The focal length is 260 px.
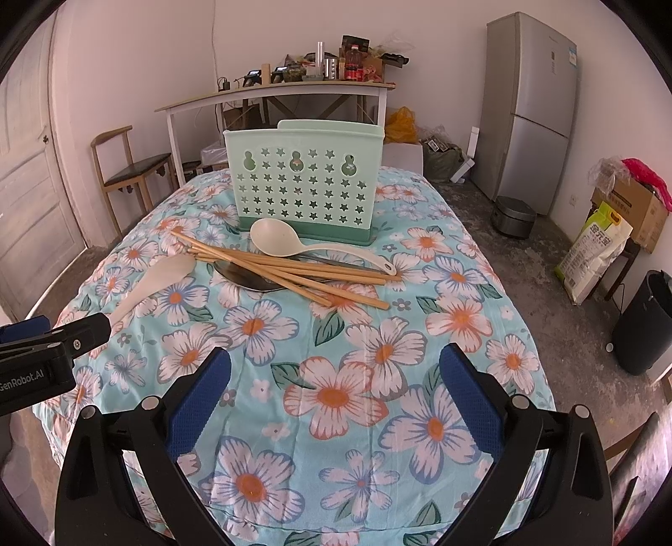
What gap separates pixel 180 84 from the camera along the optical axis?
1.428m

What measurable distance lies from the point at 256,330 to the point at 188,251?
0.547 ft

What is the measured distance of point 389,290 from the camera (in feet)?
0.838

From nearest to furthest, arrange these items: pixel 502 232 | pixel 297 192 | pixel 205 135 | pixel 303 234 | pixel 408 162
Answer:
1. pixel 297 192
2. pixel 303 234
3. pixel 502 232
4. pixel 408 162
5. pixel 205 135

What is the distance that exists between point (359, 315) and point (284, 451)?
0.440 ft

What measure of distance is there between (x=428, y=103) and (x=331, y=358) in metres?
2.325

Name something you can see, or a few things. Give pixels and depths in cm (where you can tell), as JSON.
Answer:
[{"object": "mint utensil holder", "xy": [304, 180], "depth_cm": 28.4}, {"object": "floral tablecloth", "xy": [378, 357], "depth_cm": 19.8}, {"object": "soup spoon", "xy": [294, 245], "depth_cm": 30.9}, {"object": "refrigerator", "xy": [531, 108]}]

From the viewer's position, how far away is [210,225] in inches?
12.72

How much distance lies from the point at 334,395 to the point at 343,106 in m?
2.174

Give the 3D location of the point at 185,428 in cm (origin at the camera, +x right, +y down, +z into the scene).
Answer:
(-4.7, 4.8, 6.2)

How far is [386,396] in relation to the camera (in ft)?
0.561

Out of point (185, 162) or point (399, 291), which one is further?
point (185, 162)

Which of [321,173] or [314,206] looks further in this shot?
[314,206]

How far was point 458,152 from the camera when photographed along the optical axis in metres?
1.765

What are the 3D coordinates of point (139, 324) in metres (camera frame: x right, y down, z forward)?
(-0.195, 0.047, 0.205)

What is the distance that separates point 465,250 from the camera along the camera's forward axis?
310 millimetres

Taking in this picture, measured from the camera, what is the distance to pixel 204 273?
0.866 ft

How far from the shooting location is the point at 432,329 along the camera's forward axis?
21.7 centimetres
